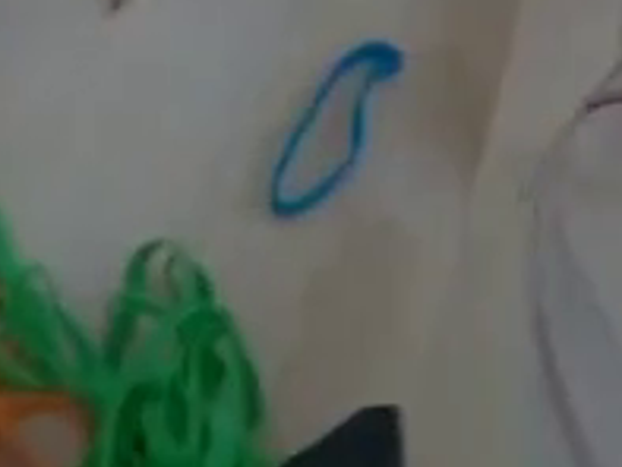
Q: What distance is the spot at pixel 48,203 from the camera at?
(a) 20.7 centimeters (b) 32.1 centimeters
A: b
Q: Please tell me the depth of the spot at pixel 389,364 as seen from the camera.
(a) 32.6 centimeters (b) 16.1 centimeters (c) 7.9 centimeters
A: a
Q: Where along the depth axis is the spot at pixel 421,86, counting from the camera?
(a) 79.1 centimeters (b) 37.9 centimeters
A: b
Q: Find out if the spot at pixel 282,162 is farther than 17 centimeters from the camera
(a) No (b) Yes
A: b
